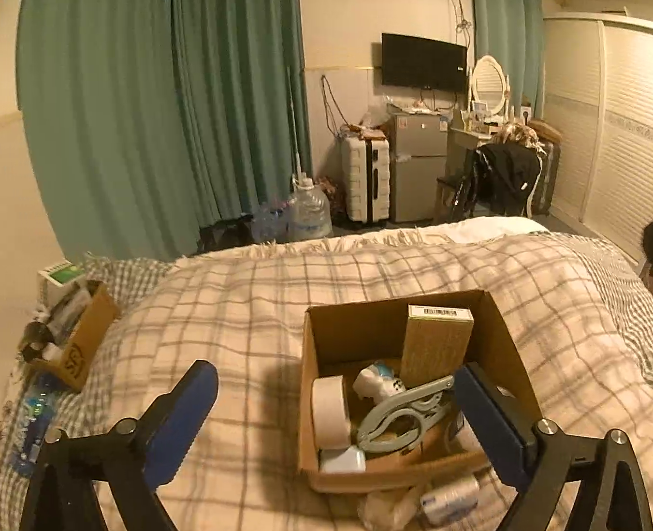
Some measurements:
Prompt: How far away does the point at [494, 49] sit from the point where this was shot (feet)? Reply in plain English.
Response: Its depth is about 5.7 ft.

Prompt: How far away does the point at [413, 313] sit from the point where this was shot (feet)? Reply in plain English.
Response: Its depth is about 1.0 ft.

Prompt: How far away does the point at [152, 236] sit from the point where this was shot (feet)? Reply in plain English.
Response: Its depth is about 4.4 ft.

